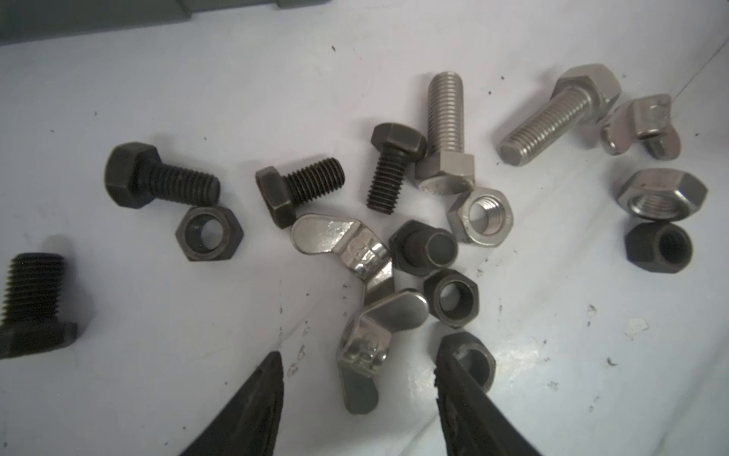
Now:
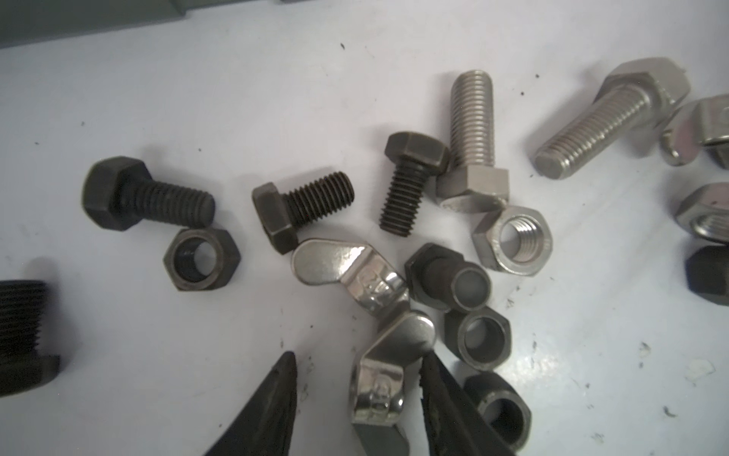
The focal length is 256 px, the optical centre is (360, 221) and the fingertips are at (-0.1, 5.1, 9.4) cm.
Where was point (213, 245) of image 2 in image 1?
[220, 221]
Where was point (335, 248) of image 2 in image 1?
[328, 222]
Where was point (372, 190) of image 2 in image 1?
[360, 175]
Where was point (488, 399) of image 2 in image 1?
[460, 350]
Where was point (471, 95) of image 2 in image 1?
[444, 92]
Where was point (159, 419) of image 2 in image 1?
[169, 379]
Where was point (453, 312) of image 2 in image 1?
[430, 279]
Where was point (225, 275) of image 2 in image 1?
[231, 248]
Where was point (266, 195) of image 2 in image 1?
[269, 175]
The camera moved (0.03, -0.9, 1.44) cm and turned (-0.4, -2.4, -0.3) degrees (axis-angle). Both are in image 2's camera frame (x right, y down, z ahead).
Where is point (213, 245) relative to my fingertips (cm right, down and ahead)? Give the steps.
Same point in image 1: (220, 221)
Lens distortion: small
Without the rotation = (220, 221) rotated by (0.4, 2.4, 0.3) degrees = (234, 219)
Parallax in y = 219 − 245 = -26 px
Pixels from centre = 219 − 221 = -2 px
Depth = (focal length × move down − pixels from centre × move ahead) / parallax = (256 × (-0.9) − (-2) × 1.44) / (-26) = (-230.4 − (-2.88)) / (-26) = -227.52 / (-26) = 8.8 cm
Right of the camera = (x − centre x) × depth / focal length = (213 − 360) × 8.8 / 256 = -5.1 cm
Down from the camera = (y − centre y) × depth / focal length = (245 − 221) × 8.8 / 256 = 0.8 cm
From the fingertips = (right, down, depth) − fingertips = (-5.1, 0.8, 8.8) − (-0.1, 5.1, 9.4) = (-5.0, -4.3, -0.6) cm
Between the fingers? no
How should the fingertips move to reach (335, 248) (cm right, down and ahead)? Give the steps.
Same point in image 1: (328, 222)
Lens distortion: small
Without the rotation = (328, 222) rotated by (0.4, 2.4, 0.3) degrees = (339, 220)
Parallax in y = 220 − 248 = -28 px
Pixels from centre = 220 − 221 = -1 px
Depth = (focal length × move down − pixels from centre × move ahead) / parallax = (256 × (-0.9) − (-1) × 1.44) / (-28) = (-230.4 − (-1.44)) / (-28) = -228.96 / (-28) = 8.2 cm
Right of the camera = (x − centre x) × depth / focal length = (335 − 360) × 8.2 / 256 = -0.8 cm
Down from the camera = (y − centre y) × depth / focal length = (248 − 221) × 8.2 / 256 = 0.9 cm
From the fingertips = (right, down, depth) − fingertips = (-0.8, 0.9, 8.2) − (-0.1, 5.1, 9.4) = (-0.7, -4.2, -1.2) cm
Between the fingers? no
